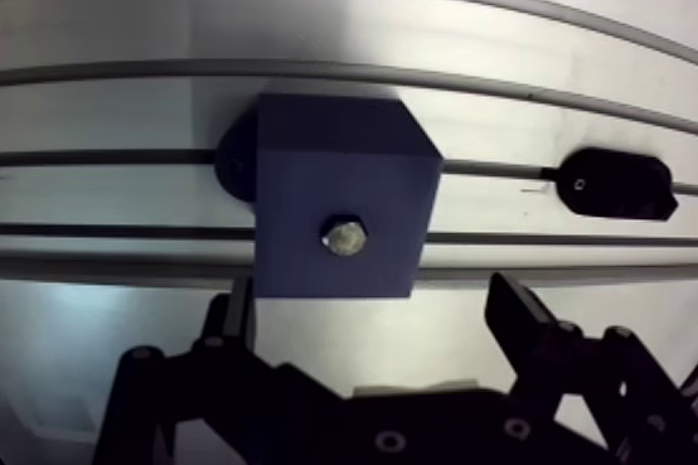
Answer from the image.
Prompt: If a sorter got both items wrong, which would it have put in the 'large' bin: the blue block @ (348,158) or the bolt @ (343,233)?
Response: the bolt

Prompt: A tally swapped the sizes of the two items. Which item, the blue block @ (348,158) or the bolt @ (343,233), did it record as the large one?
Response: the bolt

